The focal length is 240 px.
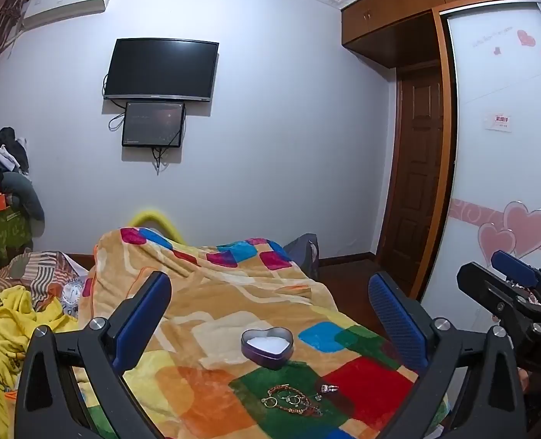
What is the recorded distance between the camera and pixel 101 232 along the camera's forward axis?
1.345m

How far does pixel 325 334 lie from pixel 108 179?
1.530 meters

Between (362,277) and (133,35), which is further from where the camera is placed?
(362,277)

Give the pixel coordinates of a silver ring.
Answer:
(329, 388)

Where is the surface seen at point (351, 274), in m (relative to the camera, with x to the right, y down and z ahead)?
(0.738, 0.506, 2.029)

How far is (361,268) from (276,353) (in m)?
2.002

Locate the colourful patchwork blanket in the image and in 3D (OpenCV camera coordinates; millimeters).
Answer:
(231, 304), at (-93, 204, 536)

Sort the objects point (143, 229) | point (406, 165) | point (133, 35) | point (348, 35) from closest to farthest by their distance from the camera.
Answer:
point (143, 229) < point (133, 35) < point (348, 35) < point (406, 165)

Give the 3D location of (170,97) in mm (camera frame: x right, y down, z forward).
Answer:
(-622, -754, 1238)

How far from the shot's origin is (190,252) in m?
0.925

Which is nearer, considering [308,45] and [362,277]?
[308,45]

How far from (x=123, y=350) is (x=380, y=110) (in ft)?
8.021

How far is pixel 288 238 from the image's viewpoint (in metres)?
1.916

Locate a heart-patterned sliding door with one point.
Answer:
(508, 151)

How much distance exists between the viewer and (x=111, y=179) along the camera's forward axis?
1296 millimetres

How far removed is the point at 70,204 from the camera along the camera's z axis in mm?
1203

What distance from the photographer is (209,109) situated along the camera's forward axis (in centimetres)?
142.0

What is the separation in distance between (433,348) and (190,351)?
43.5cm

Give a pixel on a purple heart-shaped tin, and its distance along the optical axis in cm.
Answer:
[267, 346], 40.5 cm

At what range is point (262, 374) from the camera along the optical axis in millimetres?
351

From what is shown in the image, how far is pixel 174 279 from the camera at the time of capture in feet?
2.157
